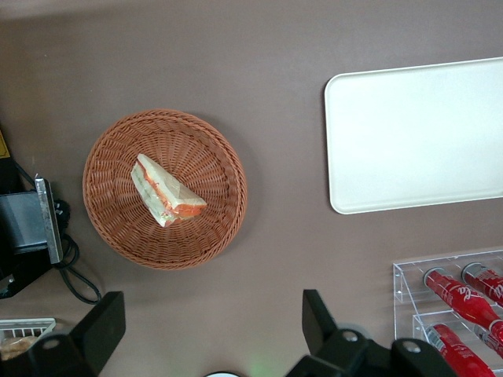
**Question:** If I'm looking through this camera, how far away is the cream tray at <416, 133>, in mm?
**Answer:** Depth: 580 millimetres.

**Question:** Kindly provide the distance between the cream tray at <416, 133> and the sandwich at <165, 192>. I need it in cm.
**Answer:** Approximately 47.6 centimetres.

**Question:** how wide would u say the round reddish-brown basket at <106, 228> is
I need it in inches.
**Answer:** Around 11.4 inches, I'd say.

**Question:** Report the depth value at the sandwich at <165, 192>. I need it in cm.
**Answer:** Its depth is about 48.5 centimetres.

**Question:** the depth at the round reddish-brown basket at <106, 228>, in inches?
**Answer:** Estimated at 22.0 inches.

